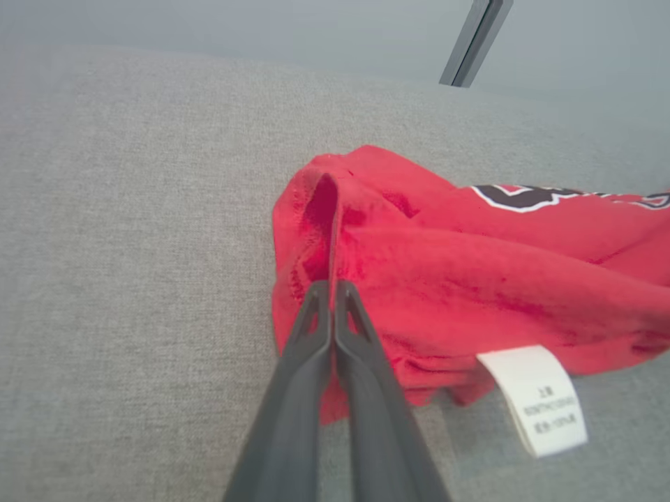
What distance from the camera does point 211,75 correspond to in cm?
27.1

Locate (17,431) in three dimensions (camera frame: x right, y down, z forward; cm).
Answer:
(-10.3, 5.8, 10.4)

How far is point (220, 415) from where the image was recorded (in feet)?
0.387

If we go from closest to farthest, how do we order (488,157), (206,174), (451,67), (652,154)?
(206,174)
(488,157)
(652,154)
(451,67)

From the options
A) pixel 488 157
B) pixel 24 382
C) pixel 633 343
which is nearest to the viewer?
pixel 24 382

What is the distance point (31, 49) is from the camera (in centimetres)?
25.9

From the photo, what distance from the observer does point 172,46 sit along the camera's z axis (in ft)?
1.734

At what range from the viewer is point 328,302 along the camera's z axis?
0.303 feet

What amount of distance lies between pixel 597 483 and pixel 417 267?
0.378ft

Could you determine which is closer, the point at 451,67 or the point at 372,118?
the point at 372,118

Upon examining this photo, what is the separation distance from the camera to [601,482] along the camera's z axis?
128mm

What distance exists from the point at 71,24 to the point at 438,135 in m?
0.558

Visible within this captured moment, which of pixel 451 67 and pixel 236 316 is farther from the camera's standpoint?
pixel 451 67

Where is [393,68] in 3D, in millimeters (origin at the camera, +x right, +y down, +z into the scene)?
(103, -323, 615)

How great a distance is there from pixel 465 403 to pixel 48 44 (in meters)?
0.384

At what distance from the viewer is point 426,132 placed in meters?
0.263

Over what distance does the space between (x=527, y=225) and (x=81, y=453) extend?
0.200 m

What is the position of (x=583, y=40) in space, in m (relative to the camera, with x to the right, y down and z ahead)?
(0.454, -0.387, 0.617)

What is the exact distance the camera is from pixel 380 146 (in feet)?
0.780

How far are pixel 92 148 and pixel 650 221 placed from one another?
0.986 ft

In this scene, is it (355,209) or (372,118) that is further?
(372,118)

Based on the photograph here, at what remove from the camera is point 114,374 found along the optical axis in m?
0.119

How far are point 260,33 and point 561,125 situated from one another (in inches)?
17.68
